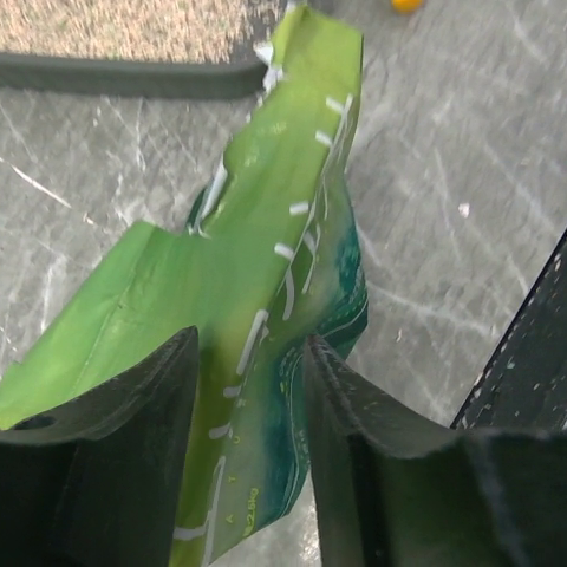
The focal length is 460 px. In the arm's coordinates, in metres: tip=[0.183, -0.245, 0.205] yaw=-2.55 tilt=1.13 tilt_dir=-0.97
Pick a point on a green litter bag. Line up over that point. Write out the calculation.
Green litter bag: pixel (261, 271)
Where the gripper would land: (250, 341)
Gap right in the image ≈ 0.003 m
Gap up in the image ≈ 0.024 m
Image right, in the arm's axes = (cos(yaw), sin(yaw)) = (cos(-2.55), sin(-2.55)) = (-0.830, -0.558)
Image up, in the arm's axes = (-sin(yaw), cos(yaw)) = (0.558, -0.830)
Move = gap right · image right + gap up · image up = 0.003 · (-0.830, -0.558) + 0.024 · (0.558, -0.830) = (0.011, -0.022) m
Goal = tip + move = (0.183, -0.245) + (0.011, -0.022) = (0.194, -0.267) m
Length of the move = √(0.011² + (-0.022)²) = 0.025 m
Lined up to begin with (within 0.02 m)? 0.025 ≥ 0.02, so no
